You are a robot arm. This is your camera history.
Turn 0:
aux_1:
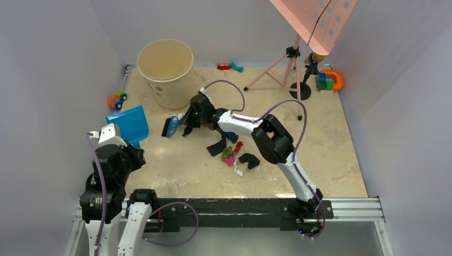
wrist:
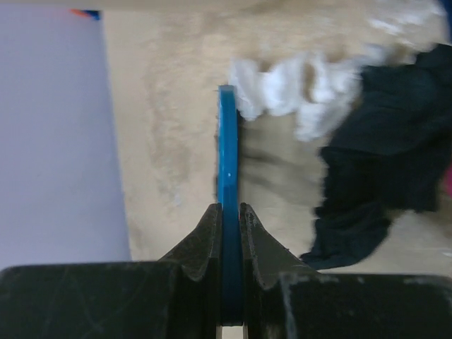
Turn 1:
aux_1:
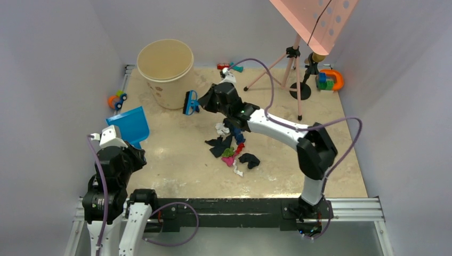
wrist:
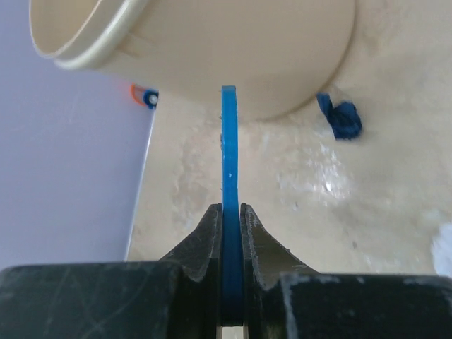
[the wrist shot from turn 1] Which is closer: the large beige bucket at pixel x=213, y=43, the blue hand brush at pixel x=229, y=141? the blue hand brush
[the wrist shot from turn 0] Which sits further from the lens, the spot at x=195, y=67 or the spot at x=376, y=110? the spot at x=195, y=67
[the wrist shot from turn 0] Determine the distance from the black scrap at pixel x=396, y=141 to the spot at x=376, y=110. approx. 1.4 cm
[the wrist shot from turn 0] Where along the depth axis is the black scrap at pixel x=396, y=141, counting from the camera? approx. 11.7 cm
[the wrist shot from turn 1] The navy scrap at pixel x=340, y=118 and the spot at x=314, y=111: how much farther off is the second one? approx. 4.8 cm
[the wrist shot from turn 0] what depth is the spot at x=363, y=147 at approx. 12.4 cm
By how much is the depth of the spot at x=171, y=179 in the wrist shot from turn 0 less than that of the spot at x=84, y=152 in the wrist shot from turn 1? 23.7 cm
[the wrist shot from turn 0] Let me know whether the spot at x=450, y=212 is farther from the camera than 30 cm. nope
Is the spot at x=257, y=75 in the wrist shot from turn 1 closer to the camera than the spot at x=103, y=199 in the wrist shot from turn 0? yep
